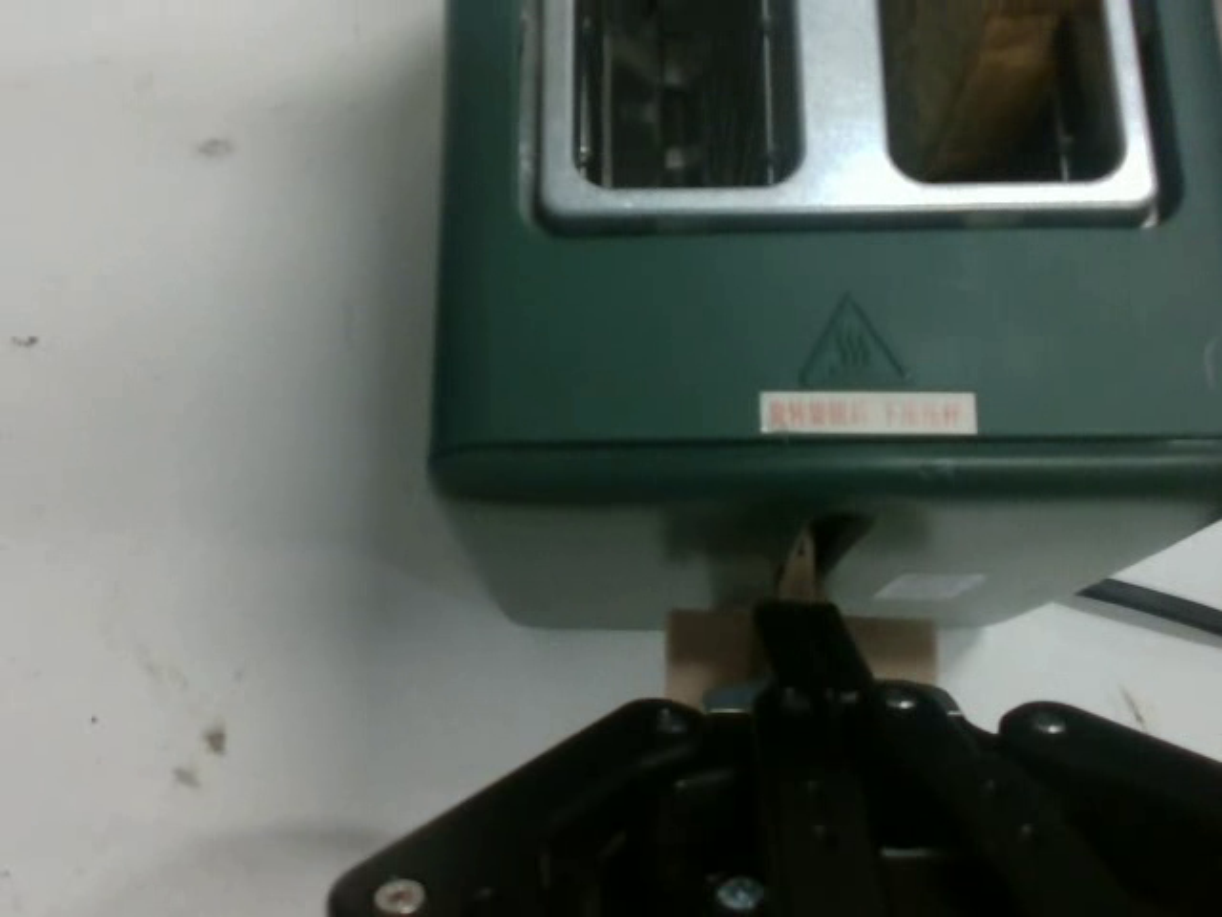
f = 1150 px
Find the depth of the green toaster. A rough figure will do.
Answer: Approximately 17 cm.
